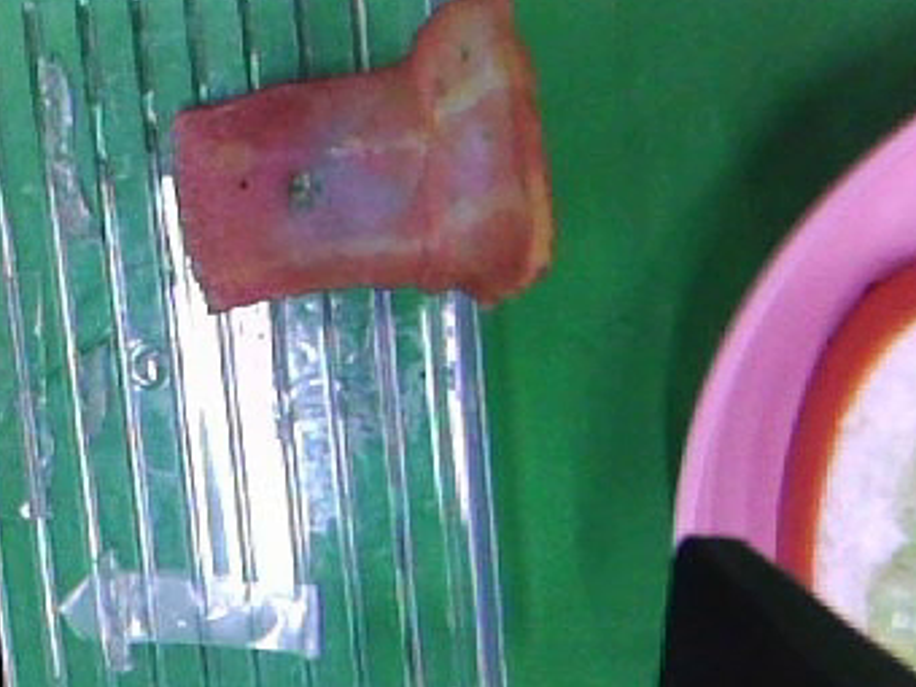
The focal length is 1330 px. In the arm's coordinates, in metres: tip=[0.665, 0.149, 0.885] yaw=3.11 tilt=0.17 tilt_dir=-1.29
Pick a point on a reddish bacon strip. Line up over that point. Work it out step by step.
Reddish bacon strip: pixel (400, 173)
Spot straight below the gripper: (350, 295)
Offset right in the image ≈ 0.009 m
Offset up in the image ≈ 0.026 m
Image right, in the arm's axes = (cos(yaw), sin(yaw)) = (cos(3.11), sin(3.11)) = (-1.000, 0.032)
Image up, in the arm's axes = (-sin(yaw), cos(yaw)) = (-0.032, -1.000)
Move = offset right * image right + offset up * image up = 0.009 * (-1.000, 0.032) + 0.026 * (-0.032, -1.000) = (-0.010, -0.026) m
New position = tip + move = (0.665, 0.149) + (-0.010, -0.026) = (0.655, 0.123) m
Length of the move = sqrt((-0.010)^2 + (-0.026)^2) = 0.028 m
Lined up to begin with (within 0.02 m)? 0.028 >= 0.02, so no
